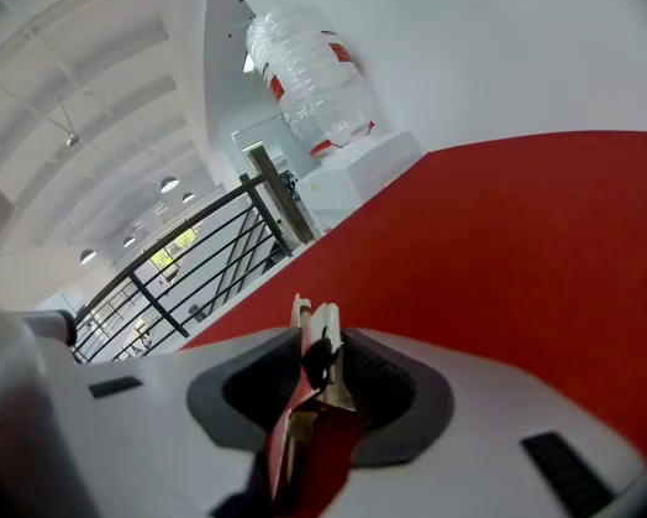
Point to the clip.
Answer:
(320, 343)

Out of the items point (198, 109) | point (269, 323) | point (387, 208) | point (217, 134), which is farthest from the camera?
point (217, 134)

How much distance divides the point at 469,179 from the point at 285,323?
0.325m

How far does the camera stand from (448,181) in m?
0.262

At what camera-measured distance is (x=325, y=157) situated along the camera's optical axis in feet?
1.541

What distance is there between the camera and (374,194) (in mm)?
389

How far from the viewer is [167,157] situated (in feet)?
11.818

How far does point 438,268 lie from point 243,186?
6.168ft

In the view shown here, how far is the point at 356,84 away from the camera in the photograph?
35.9 centimetres

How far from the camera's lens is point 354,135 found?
0.440 m

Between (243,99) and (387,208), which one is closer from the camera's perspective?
(387,208)

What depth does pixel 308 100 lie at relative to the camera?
1.168 feet

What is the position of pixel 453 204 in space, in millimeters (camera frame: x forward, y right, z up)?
(207, 169, 66)

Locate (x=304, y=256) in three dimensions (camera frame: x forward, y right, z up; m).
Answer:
(0.302, -0.031, 0.004)

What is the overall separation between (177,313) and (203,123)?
276.7 cm

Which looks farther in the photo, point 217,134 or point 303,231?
point 217,134

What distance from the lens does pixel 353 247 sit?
25.0cm
